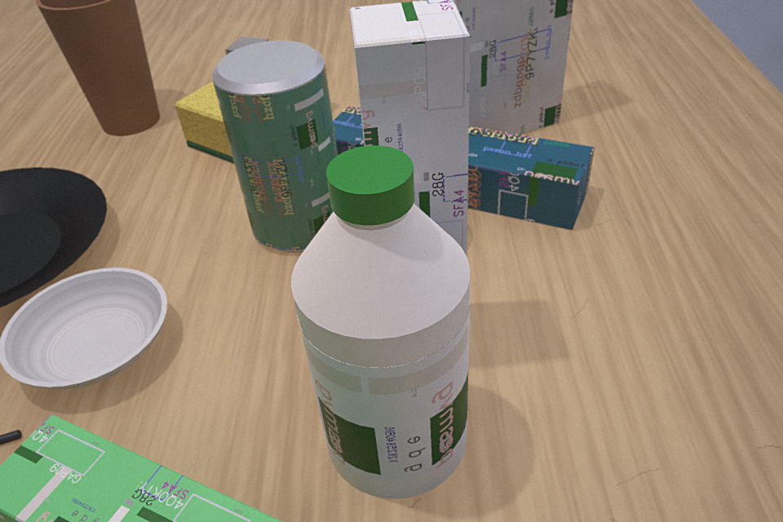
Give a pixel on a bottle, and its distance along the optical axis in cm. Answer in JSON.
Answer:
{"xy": [386, 329], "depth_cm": 23.1}

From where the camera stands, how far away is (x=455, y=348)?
0.256 meters

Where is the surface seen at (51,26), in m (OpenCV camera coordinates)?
(-0.263, -0.181, 0.510)

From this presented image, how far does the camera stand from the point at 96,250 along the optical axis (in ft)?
1.499

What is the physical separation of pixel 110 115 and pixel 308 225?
0.824ft

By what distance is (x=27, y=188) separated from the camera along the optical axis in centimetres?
49.9

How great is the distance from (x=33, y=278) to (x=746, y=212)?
47.2 cm

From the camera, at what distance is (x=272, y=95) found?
0.362m

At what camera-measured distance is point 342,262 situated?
0.232 metres

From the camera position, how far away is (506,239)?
43.8 cm

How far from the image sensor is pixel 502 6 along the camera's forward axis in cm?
45.7

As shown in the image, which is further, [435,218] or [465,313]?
[435,218]

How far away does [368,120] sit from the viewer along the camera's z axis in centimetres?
26.6

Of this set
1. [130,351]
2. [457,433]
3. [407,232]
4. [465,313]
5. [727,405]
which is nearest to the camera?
[407,232]

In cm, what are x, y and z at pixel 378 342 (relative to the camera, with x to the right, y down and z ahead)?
(-0.4, 2.9, 23.3)

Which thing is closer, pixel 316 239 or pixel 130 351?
pixel 316 239

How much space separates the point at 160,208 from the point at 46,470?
243 millimetres

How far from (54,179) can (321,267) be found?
0.353 metres
